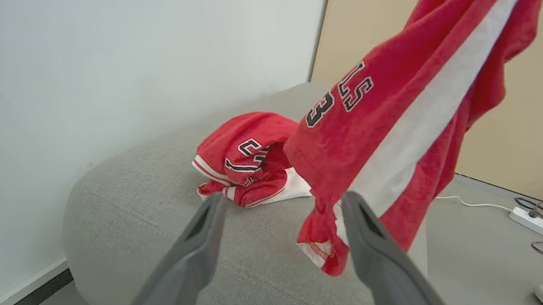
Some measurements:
depth of the point at [111, 248]:
38.3 centimeters
power strip in frame:
yes
